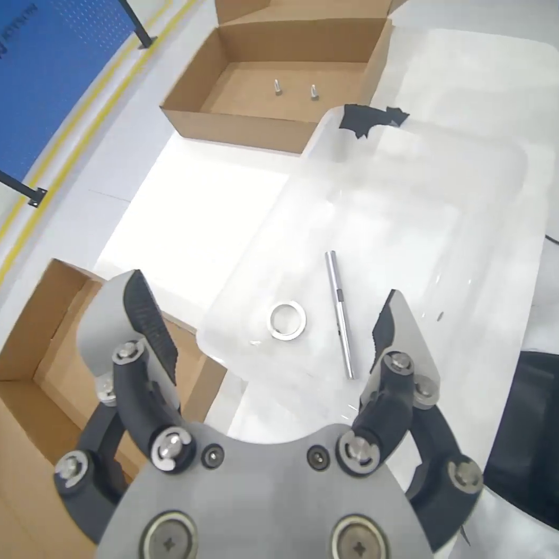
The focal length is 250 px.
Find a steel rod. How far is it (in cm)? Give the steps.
Location: (339, 312)
Opposite edges: (329, 251), (353, 379)
Size in the image = sqrt((353 - 329)^2 + (379 - 251)^2) = 130 px
Actual size: about 14.9 cm
Distance = focal length * actual size / size in the image = 250 * 14.9 / 130 = 28.7 cm
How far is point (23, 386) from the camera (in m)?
0.377
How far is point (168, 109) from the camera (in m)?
0.425
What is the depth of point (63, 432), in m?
0.323
